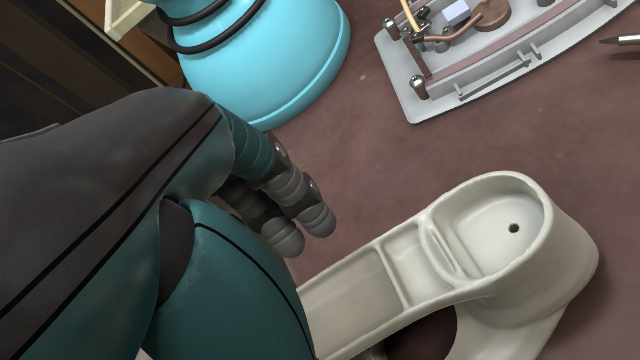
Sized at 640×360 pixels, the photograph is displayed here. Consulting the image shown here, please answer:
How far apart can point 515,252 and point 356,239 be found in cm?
10.5

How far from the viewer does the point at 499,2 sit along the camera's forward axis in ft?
0.919

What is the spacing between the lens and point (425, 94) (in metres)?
0.280

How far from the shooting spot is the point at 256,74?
32.1 cm

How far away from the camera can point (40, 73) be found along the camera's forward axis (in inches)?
42.78

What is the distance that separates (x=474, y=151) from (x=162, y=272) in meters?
0.201

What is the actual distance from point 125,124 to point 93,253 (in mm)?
37

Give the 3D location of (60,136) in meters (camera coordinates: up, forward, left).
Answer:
(0.007, 0.085, 0.044)

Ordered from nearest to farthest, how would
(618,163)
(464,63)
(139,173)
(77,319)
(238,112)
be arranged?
(77,319)
(139,173)
(618,163)
(464,63)
(238,112)

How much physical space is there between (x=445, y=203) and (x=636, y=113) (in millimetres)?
104

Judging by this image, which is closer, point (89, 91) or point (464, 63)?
point (464, 63)

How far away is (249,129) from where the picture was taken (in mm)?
159

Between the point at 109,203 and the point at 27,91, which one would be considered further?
the point at 27,91

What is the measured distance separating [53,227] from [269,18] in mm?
269

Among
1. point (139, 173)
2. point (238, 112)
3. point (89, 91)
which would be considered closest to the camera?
point (139, 173)

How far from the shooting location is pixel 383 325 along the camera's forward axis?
0.544 feet

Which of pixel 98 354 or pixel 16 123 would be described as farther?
pixel 16 123

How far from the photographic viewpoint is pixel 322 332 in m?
0.186

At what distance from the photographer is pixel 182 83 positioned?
2.000 feet

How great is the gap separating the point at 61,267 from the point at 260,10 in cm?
27.4

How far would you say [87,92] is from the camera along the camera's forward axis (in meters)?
0.407

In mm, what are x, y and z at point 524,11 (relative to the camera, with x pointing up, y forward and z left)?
(93, 275, -112)

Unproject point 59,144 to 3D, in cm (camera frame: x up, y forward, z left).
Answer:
(0.6, 7.9, 4.1)
